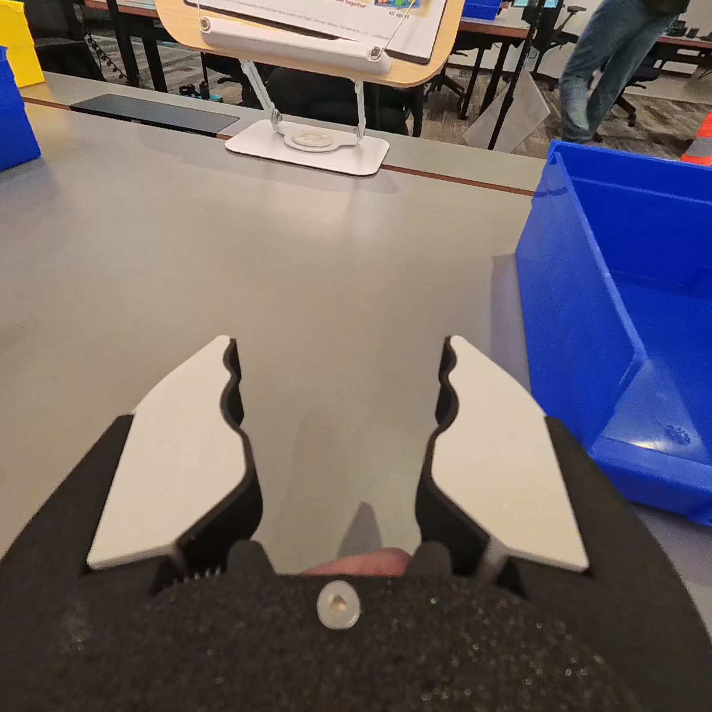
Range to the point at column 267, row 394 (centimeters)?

approx. 22.7 centimeters

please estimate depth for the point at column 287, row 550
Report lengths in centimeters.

approx. 16.7 centimeters

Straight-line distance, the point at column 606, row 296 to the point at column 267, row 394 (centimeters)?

approx. 19.0 centimeters

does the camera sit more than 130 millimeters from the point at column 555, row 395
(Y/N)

Y

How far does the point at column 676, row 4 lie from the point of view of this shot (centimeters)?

approx. 195.0 centimeters

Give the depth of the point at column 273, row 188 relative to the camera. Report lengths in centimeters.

approx. 43.4 centimeters

